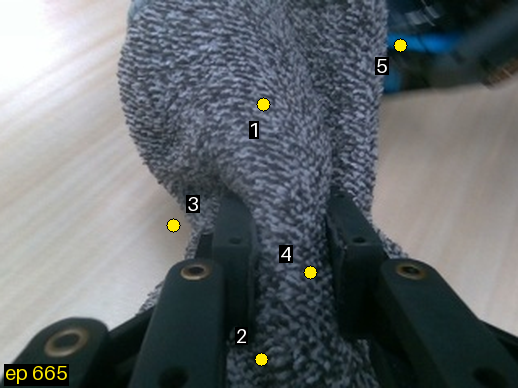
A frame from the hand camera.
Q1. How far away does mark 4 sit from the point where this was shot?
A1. 7.7 cm

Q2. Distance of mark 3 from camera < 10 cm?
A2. no

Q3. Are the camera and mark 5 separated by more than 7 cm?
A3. yes

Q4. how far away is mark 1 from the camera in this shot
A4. 8.6 cm

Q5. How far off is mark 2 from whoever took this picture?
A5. 7.2 cm

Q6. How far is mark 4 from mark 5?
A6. 10.3 cm

